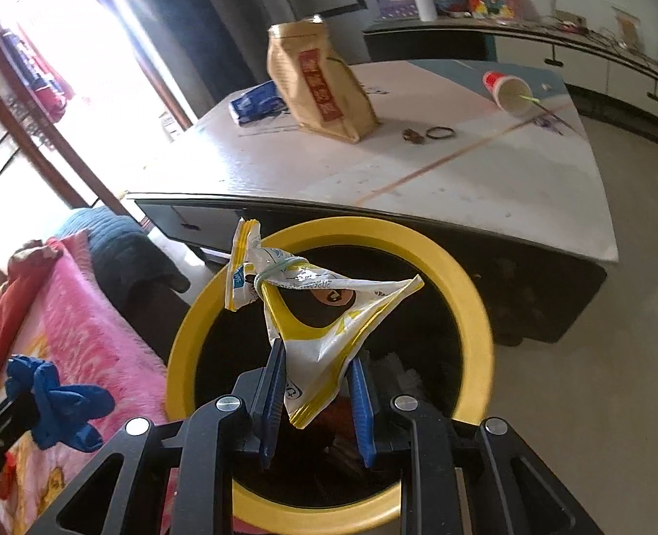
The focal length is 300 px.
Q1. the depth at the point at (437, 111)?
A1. 51.5 centimeters.

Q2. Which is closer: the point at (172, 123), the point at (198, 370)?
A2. The point at (198, 370).

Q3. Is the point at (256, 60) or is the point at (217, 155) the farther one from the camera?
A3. The point at (256, 60).

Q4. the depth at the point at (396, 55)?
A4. 130.2 centimeters.

